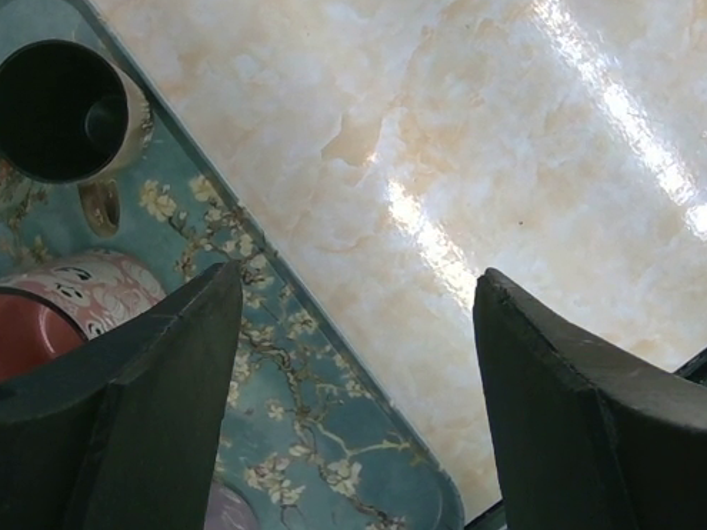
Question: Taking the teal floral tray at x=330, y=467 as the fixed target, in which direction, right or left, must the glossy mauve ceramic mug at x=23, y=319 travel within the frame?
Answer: right

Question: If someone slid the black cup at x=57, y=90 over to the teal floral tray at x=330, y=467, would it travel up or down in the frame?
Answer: down

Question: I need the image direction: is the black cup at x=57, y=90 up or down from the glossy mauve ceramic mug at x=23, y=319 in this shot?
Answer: up

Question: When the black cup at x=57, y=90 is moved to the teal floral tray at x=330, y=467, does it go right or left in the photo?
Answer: right

